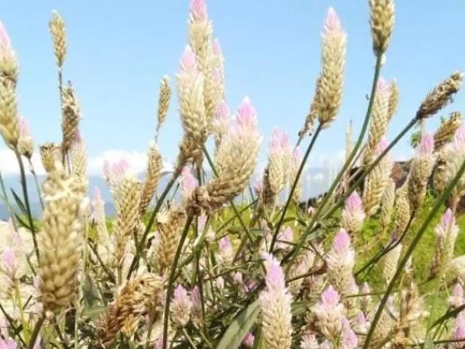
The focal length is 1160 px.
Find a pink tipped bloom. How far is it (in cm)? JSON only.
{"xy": [329, 313], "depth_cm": 95.7}
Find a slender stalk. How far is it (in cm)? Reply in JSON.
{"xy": [425, 225], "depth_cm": 80.9}
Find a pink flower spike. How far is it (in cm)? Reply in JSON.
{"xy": [0, 42], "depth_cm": 97.2}
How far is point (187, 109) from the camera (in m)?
0.864
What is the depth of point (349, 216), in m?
1.102
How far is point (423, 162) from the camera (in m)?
1.056
